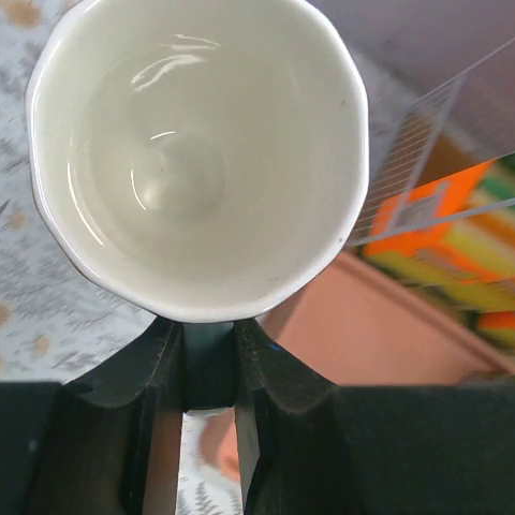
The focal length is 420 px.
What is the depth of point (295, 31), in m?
0.101
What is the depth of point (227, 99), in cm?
12.2
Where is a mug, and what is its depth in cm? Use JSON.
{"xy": [197, 126], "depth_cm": 12.9}
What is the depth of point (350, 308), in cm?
41.5
